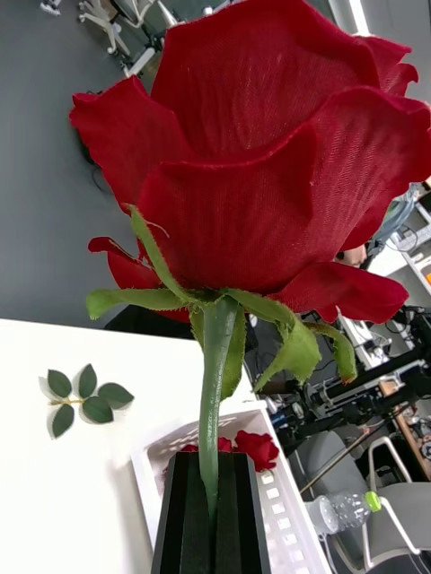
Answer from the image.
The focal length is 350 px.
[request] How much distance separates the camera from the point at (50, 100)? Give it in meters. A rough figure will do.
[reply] Roughly 2.40 meters
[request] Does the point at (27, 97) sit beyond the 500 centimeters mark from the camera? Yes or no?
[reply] No
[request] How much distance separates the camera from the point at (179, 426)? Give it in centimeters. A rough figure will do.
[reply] Roughly 50 centimeters
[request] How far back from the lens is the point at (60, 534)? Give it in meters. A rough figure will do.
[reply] Roughly 0.40 meters
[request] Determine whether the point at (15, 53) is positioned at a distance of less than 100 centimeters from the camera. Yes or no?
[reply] No
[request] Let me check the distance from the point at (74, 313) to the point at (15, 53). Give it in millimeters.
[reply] Roughly 2009 millimeters
